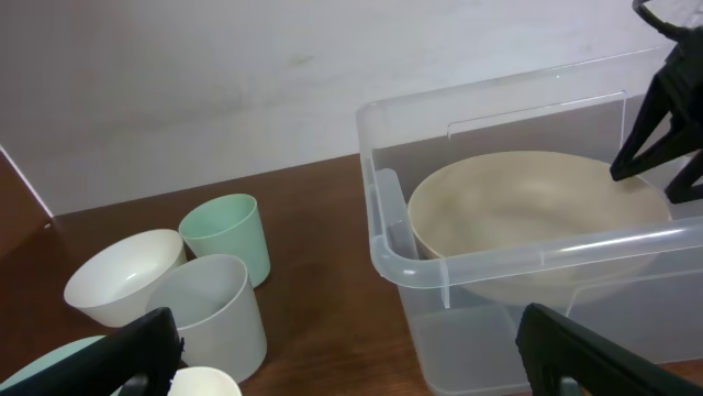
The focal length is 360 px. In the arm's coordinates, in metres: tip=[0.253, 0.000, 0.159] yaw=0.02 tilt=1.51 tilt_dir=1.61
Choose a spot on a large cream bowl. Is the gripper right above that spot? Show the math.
Large cream bowl: pixel (527, 209)
Where the gripper would land: below the image
Offset right in the image ≈ 0.154 m
Offset up in the image ≈ 0.245 m
Image right, in the arm's axes = (cos(yaw), sin(yaw)) = (cos(0.02), sin(0.02)) = (1.000, 0.020)
Image up, in the arm's axes = (-sin(yaw), cos(yaw)) = (-0.020, 1.000)
Move = offset right × image right + offset up × image up = 0.154 × (1.000, 0.020) + 0.245 × (-0.020, 1.000) = (0.149, 0.248) m
New position = tip + move = (0.253, 0.000) + (0.149, 0.248) = (0.402, 0.248) m
Distance to move = √(0.149² + 0.248²) = 0.289 m
Lined up (within 0.02 m)? 0.289 ≥ 0.02, so no
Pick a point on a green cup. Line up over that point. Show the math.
Green cup: pixel (227, 233)
Where the gripper would land: below the image
Offset right in the image ≈ -0.131 m
Offset up in the image ≈ 0.196 m
Image right, in the arm's axes = (cos(yaw), sin(yaw)) = (cos(0.02), sin(0.02)) = (1.000, 0.020)
Image up, in the arm's axes = (-sin(yaw), cos(yaw)) = (-0.020, 1.000)
Move = offset right × image right + offset up × image up = -0.131 × (1.000, 0.020) + 0.196 × (-0.020, 1.000) = (-0.135, 0.193) m
New position = tip + move = (0.253, 0.000) + (-0.135, 0.193) = (0.118, 0.193) m
Distance to move = √((-0.135)² + 0.193²) = 0.236 m
Lined up to begin with (within 0.02 m)? 0.236 ≥ 0.02, so no
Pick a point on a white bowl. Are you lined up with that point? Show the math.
White bowl: pixel (124, 276)
Where the gripper would land: below the image
Offset right in the image ≈ -0.297 m
Offset up in the image ≈ 0.242 m
Image right, in the arm's axes = (cos(yaw), sin(yaw)) = (cos(0.02), sin(0.02)) = (1.000, 0.020)
Image up, in the arm's axes = (-sin(yaw), cos(yaw)) = (-0.020, 1.000)
Move = offset right × image right + offset up × image up = -0.297 × (1.000, 0.020) + 0.242 × (-0.020, 1.000) = (-0.302, 0.236) m
New position = tip + move = (0.253, 0.000) + (-0.302, 0.236) = (-0.049, 0.236) m
Distance to move = √((-0.302)² + 0.236²) = 0.383 m
Lined up (within 0.02 m)? 0.383 ≥ 0.02, so no
